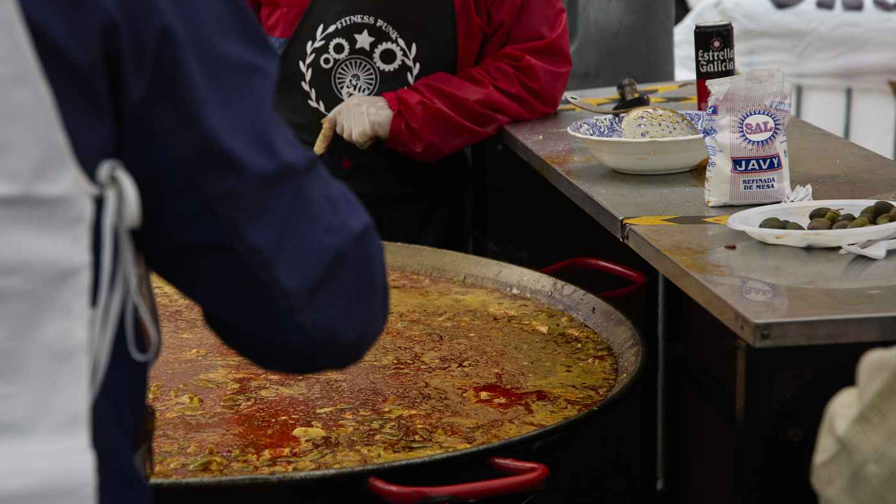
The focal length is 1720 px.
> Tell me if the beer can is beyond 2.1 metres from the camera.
yep
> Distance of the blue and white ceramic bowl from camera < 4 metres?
yep
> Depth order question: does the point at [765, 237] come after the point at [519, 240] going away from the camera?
nope
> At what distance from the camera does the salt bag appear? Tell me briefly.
About 2.25 metres from the camera.
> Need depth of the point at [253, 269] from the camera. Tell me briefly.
The point at [253, 269] sits about 1.53 metres away.
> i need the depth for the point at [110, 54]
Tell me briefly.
The camera is 1.49 metres from the point at [110, 54].
